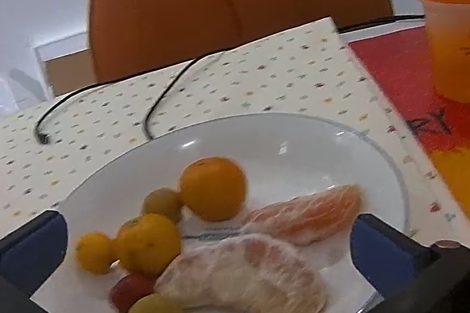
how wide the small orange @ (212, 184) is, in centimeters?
My estimate is 4.0 centimeters.
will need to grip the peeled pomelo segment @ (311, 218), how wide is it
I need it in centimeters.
It's about 2.6 centimeters across.
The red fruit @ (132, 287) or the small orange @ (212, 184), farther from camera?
The small orange.
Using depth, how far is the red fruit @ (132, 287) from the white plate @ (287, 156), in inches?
Just about 5.1 inches.
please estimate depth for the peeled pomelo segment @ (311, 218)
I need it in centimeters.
23.4 centimeters from the camera.
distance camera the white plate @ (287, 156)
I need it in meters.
About 0.295 meters from the camera.
